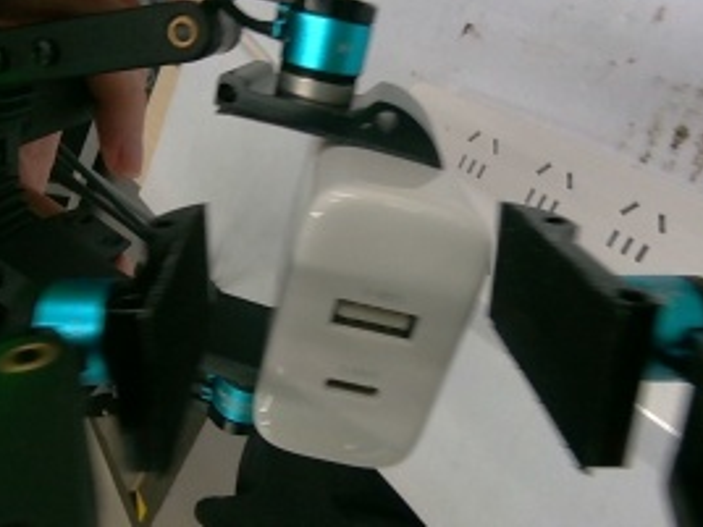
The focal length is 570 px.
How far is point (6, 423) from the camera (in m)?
0.070
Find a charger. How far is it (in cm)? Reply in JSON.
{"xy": [392, 245], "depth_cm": 6.6}
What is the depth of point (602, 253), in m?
0.242
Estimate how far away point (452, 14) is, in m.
0.350
